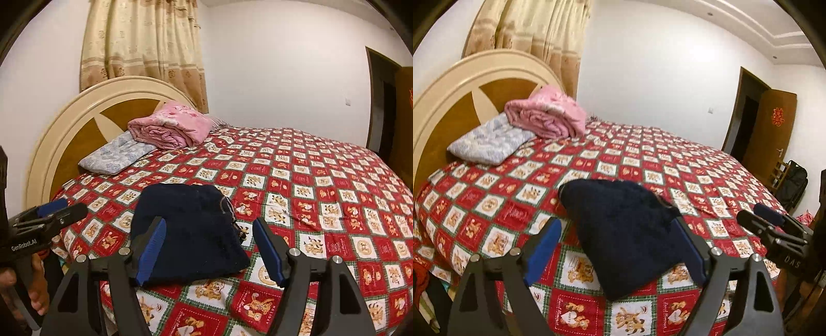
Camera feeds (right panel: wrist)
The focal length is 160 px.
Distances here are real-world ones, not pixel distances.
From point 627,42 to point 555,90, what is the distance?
153.3cm

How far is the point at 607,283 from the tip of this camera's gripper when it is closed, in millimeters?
154

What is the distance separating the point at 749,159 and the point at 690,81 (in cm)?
191.4

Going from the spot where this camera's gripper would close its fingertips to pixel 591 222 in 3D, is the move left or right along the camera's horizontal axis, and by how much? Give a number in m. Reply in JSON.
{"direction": "left", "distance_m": 0.043}

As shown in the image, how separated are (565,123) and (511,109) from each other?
1.125ft

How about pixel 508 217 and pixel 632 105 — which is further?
pixel 632 105

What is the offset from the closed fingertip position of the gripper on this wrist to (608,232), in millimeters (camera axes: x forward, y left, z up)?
(138, 11, -65)

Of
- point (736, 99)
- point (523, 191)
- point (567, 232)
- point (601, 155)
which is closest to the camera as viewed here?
point (567, 232)

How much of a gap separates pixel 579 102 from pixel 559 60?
0.916 meters

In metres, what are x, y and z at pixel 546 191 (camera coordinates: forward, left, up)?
(0.423, 0.199, -0.044)

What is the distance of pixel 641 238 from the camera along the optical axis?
277mm

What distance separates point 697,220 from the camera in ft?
1.418

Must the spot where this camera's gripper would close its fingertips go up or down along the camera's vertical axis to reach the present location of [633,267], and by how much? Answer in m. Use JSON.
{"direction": "down", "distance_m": 0.114}

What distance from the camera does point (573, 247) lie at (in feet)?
0.953

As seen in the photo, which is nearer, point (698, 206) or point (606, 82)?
point (698, 206)

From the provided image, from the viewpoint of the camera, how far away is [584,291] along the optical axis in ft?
0.721

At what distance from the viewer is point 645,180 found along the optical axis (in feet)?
1.939

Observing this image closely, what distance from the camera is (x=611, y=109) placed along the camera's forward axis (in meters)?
2.157

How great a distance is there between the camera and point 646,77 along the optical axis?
1.897 m

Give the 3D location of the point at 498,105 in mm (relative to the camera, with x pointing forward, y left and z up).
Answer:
(663, 677, 414)

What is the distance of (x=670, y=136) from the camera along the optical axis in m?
1.415

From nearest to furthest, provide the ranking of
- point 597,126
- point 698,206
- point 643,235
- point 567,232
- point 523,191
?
point 643,235
point 567,232
point 523,191
point 698,206
point 597,126

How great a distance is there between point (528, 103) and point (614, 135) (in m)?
0.606

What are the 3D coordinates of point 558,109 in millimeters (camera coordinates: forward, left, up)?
(768, 308, 369)

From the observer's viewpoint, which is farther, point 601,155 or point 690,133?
point 690,133

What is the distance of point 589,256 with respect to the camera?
246 mm

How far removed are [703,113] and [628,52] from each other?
1463mm
